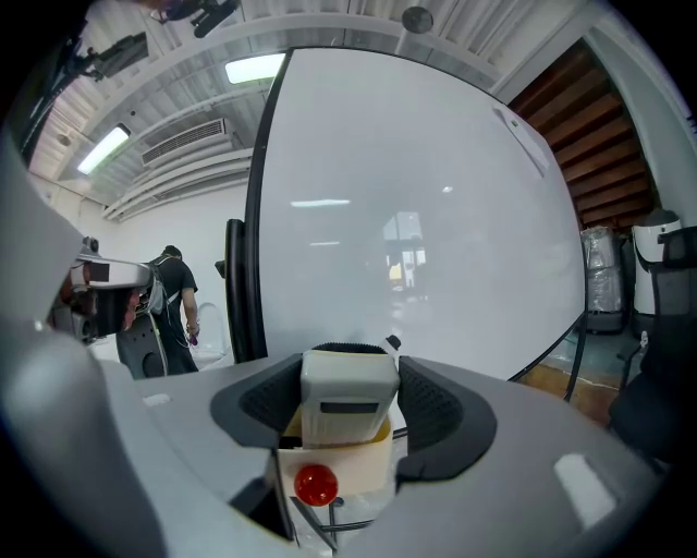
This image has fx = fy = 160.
So how far is point [394, 262] from point [402, 292]?
(1) 8.4 cm (2) 4.0 cm
Answer:
2
Say the depth of point [285, 342].
(1) 17.7 cm (2) 11.1 cm (3) 6.9 cm
Answer:
1
Now determine: point [260, 280] or point [394, 262], which is farther from the camera?
(1) point [260, 280] (2) point [394, 262]
Answer:
2
What is the depth value of point [332, 184]?
(1) 10.2 cm (2) 19.5 cm
Answer:
2
What's the range from the camera to point [219, 177]?
(1) 176.3 cm (2) 374.3 cm (3) 794.7 cm
Answer:
1
Depth estimate for point [402, 292], please.
(1) 33.4 cm (2) 12.1 cm (3) 7.3 cm (4) 20.1 cm
Answer:
4
Would point [284, 168] be more than 10 cm from the camera in this shot?
(1) No (2) Yes
Answer:
2
